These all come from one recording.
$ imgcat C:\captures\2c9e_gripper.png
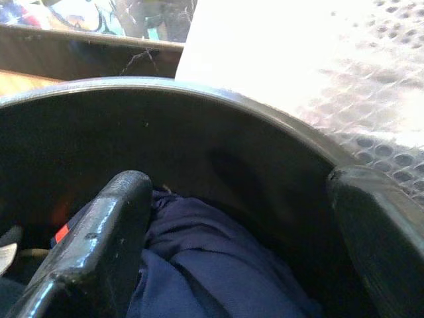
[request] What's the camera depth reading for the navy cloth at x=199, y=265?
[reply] Approx. 15.8 cm
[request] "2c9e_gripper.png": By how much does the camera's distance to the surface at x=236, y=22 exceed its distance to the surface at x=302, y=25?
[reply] Approx. 2.6 cm
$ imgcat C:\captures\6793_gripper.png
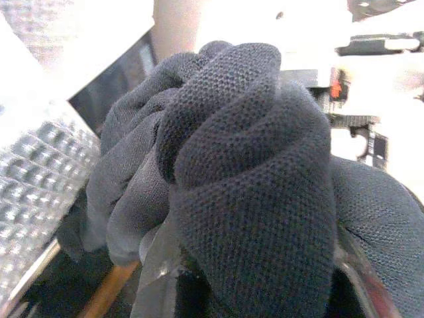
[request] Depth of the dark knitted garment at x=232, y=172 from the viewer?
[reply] Approx. 5.4 cm
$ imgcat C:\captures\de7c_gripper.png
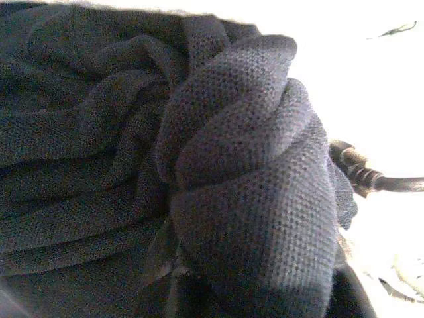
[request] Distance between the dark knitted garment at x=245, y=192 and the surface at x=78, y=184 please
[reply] Approx. 6.0 cm
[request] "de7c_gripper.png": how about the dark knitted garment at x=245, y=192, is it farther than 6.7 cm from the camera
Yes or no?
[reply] No
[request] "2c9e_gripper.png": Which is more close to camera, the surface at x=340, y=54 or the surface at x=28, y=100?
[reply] The surface at x=340, y=54
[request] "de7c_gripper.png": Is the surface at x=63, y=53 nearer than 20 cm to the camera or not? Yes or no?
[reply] Yes
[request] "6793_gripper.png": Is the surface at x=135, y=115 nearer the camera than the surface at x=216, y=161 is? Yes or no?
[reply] No
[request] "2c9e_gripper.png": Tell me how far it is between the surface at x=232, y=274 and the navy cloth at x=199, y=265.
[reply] Approx. 2.0 cm
